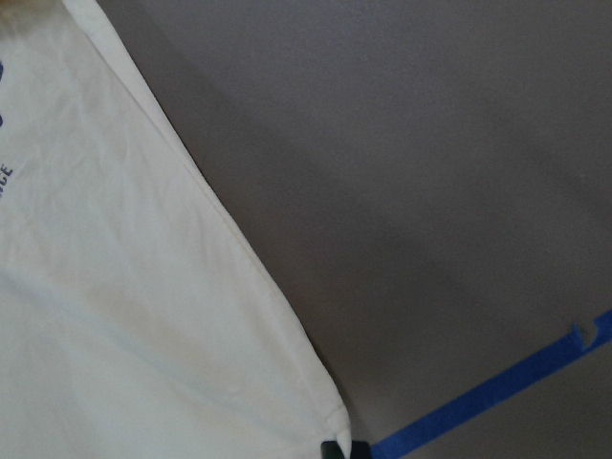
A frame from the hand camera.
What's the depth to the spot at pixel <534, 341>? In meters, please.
0.187 meters
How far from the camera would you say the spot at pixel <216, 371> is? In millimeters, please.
225 millimeters
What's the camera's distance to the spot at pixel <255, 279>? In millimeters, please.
225 millimeters
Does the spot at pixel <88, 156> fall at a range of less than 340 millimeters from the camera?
Yes
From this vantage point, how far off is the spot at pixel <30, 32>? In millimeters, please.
289 millimeters
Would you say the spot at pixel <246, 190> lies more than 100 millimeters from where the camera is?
Yes
